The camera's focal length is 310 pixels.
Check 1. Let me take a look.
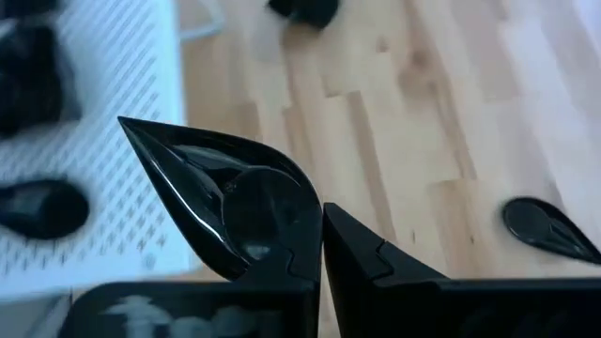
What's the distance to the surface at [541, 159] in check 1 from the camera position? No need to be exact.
327 mm
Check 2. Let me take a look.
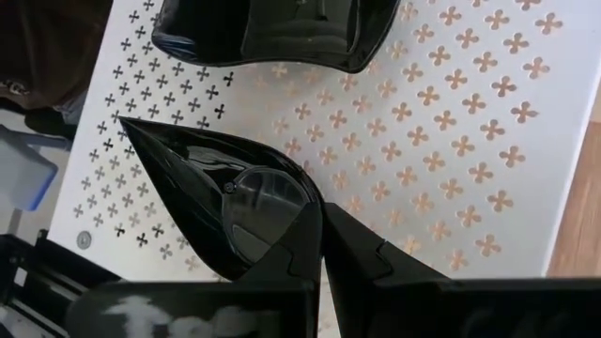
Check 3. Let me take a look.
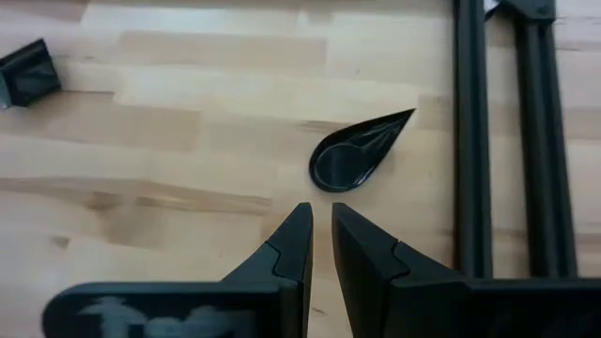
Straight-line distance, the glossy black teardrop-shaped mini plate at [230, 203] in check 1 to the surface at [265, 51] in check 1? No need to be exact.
336 mm
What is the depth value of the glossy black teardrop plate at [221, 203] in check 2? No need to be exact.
119 mm
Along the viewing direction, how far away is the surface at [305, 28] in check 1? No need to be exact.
403 mm
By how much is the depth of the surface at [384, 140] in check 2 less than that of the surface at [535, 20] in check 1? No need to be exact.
238 mm
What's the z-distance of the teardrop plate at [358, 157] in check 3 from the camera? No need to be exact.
249 mm
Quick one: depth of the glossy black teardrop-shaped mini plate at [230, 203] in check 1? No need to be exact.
117 mm
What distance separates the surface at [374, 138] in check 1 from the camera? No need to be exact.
360 mm
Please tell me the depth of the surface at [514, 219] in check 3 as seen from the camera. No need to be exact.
232 mm
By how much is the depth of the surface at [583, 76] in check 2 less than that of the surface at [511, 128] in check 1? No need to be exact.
238 mm
